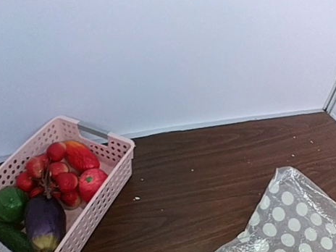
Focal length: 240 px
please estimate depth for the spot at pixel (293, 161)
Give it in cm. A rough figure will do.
About 56 centimetres.

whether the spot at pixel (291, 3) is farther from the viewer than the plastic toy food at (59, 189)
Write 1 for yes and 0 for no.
1

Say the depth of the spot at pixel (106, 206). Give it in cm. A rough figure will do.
About 41 centimetres.

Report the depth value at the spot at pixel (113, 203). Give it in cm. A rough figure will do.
About 44 centimetres.

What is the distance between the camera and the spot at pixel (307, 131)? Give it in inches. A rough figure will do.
About 26 inches.

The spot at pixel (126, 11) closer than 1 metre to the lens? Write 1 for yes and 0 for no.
1

